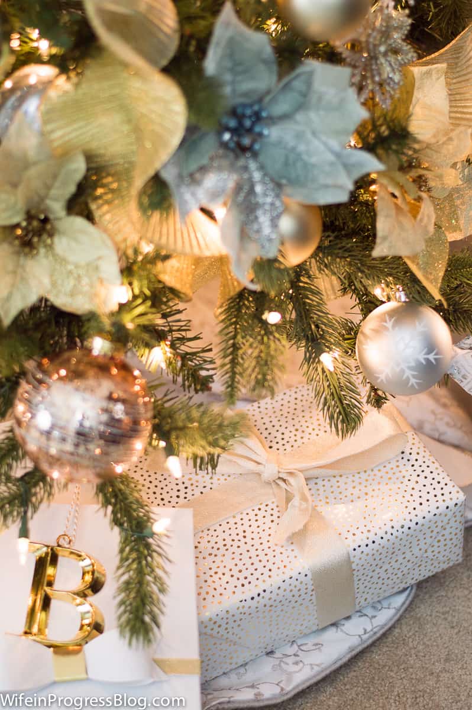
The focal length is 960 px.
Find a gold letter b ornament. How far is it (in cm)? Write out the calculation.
Position in the image: (67, 596)
Endpoints: (59, 546), (70, 678)
Span in the image = sqrt((70 - 59)^2 + (678 - 546)^2) = 132 px
True span ≈ 11.7 cm
Distance from the camera = focal length * true span / span in the image = 960 * 11.7 / 132 = 85.1 cm
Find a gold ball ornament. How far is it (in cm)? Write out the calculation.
Position in the image: (83, 415)
Endpoints: (13, 411), (149, 419)
Span in the image = sqrt((149 - 13)^2 + (419 - 411)^2) = 136 px
True span ≈ 10.0 cm
Distance from the camera = focal length * true span / span in the image = 960 * 10.0 / 136 = 70.6 cm
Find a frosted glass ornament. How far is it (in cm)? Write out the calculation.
Position in the image: (404, 348)
Endpoints: (355, 347), (452, 349)
Span in the image = sqrt((452 - 355)^2 + (349 - 347)^2) = 97 px
True span ≈ 8.1 cm
Distance from the camera = focal length * true span / span in the image = 960 * 8.1 / 97 = 80.2 cm
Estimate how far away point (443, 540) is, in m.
1.026
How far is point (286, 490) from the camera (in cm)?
99.6
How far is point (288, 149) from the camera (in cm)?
64.5
